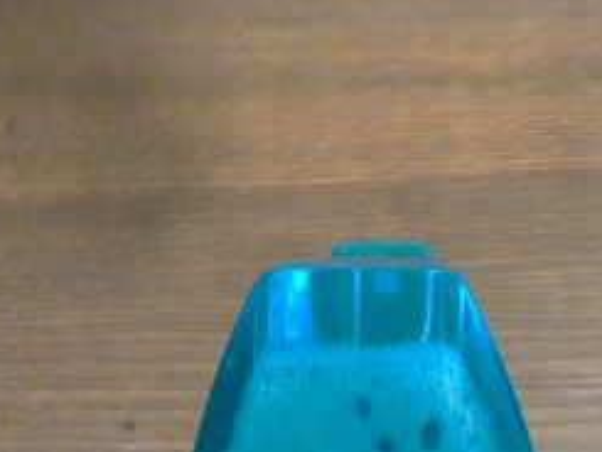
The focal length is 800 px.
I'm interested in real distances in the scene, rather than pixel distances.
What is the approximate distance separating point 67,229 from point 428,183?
0.144 meters

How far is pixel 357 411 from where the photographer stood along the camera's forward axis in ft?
0.253

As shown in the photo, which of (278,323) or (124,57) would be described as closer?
(278,323)

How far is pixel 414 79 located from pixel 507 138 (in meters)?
0.044

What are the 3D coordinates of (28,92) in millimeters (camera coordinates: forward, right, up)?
(334, -109, 54)

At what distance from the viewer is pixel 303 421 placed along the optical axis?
78mm

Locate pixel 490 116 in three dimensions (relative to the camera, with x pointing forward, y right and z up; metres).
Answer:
(0.312, 0.075, 0.043)

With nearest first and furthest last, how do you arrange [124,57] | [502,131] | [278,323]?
1. [278,323]
2. [502,131]
3. [124,57]

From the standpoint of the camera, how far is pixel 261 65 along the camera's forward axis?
0.326 m

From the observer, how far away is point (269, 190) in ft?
1.045

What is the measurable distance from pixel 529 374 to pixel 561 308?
2.8 cm

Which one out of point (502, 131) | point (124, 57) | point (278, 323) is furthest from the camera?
point (124, 57)

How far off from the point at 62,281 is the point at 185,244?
0.165 feet

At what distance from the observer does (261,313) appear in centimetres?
8.7

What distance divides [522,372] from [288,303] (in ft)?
0.769

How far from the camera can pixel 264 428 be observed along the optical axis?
0.078 metres

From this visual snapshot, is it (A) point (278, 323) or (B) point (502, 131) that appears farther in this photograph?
(B) point (502, 131)

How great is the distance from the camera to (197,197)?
321 millimetres

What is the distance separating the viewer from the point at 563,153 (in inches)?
12.09

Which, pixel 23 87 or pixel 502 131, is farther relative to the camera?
pixel 23 87

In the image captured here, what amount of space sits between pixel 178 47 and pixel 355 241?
0.107 m

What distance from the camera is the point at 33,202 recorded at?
328mm

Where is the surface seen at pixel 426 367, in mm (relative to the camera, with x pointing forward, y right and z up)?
(78, 12, -14)
